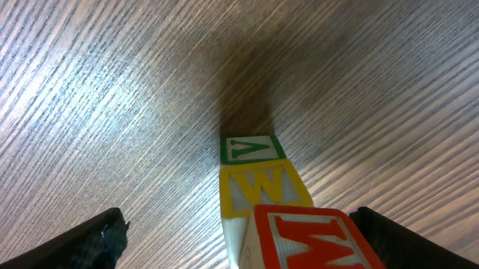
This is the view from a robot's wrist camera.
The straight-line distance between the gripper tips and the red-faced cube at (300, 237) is 1.5 in.
